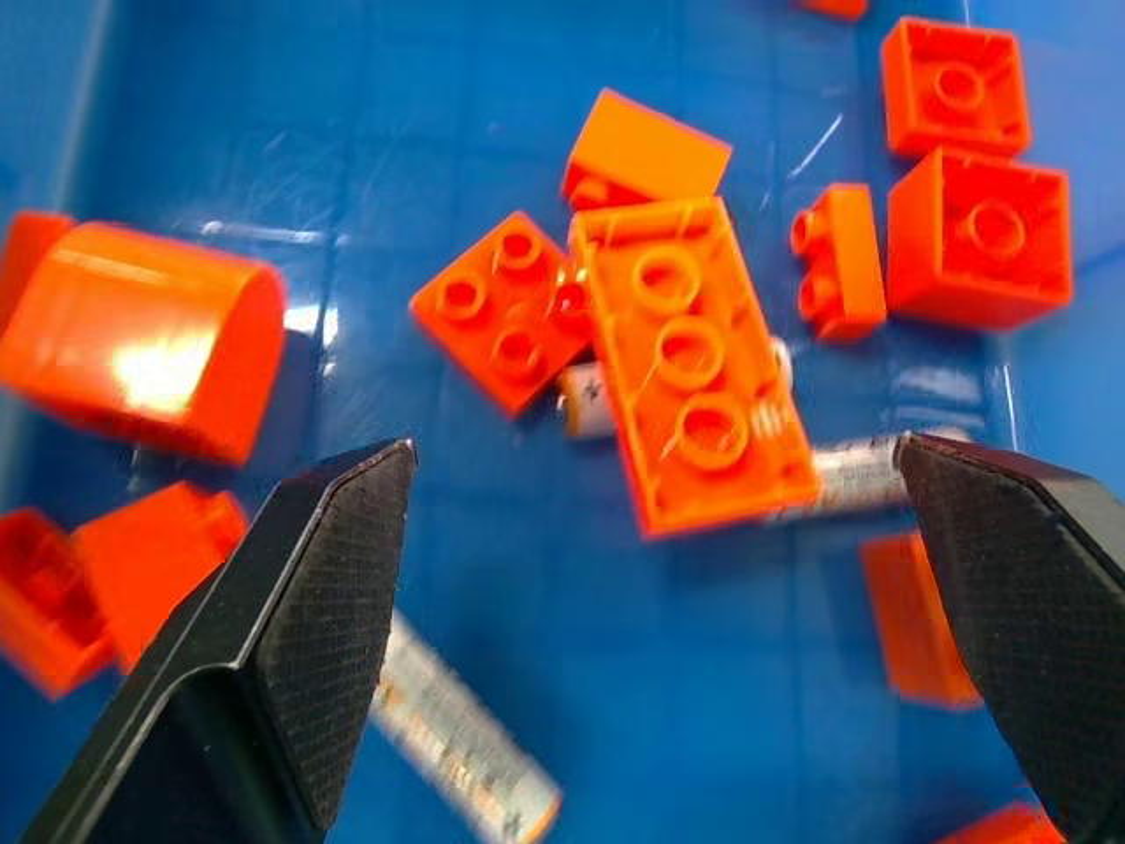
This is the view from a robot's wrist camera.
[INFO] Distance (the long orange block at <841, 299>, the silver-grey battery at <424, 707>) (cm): 11
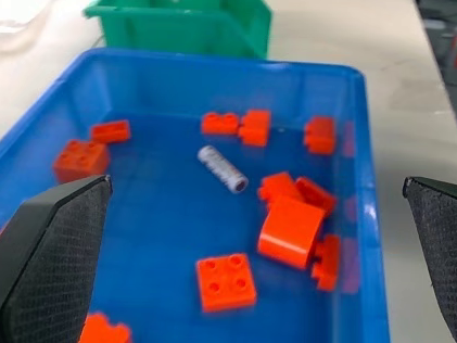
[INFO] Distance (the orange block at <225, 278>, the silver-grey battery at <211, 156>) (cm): 10
